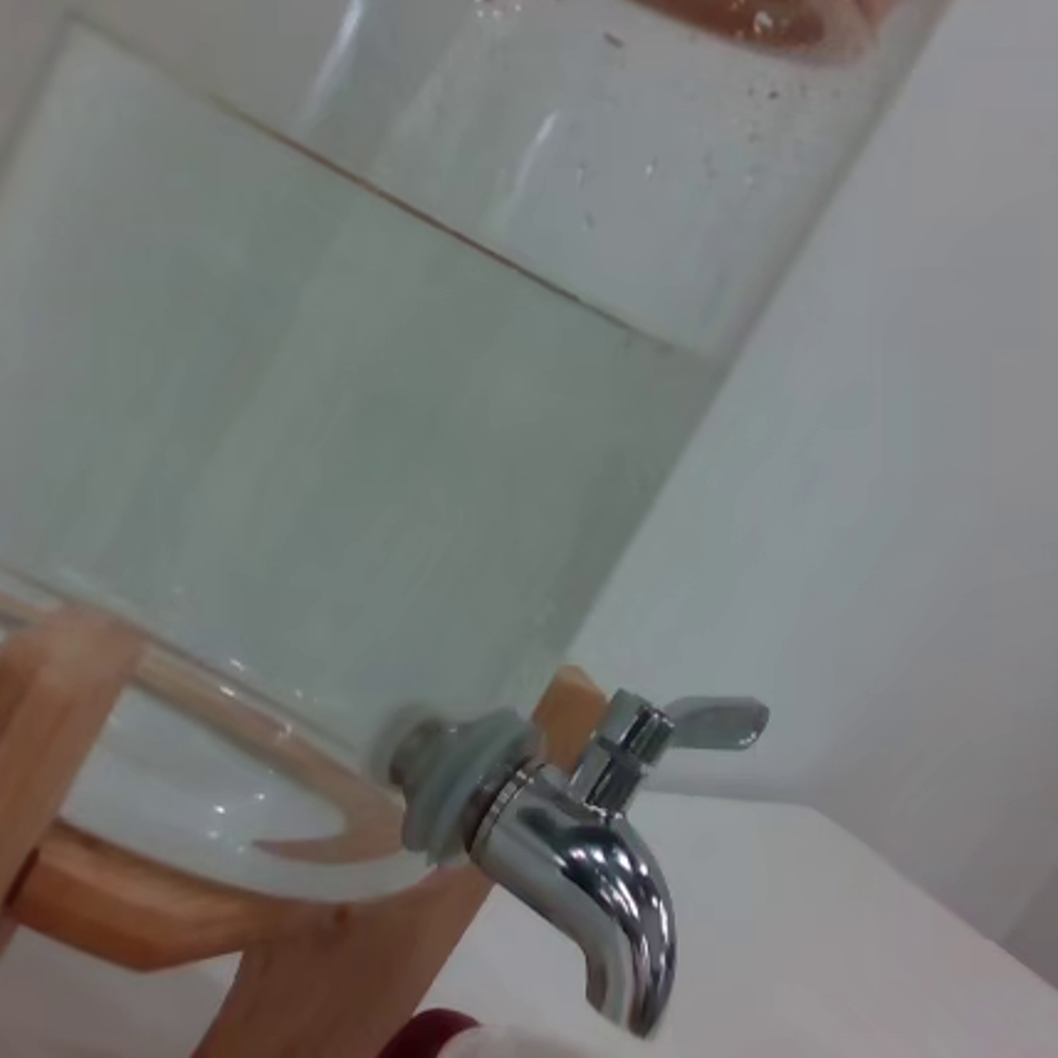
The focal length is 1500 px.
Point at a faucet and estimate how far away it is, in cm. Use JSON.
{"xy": [547, 834], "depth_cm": 26.6}
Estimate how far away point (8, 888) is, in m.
0.236
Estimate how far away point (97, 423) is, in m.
0.266
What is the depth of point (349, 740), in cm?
28.1
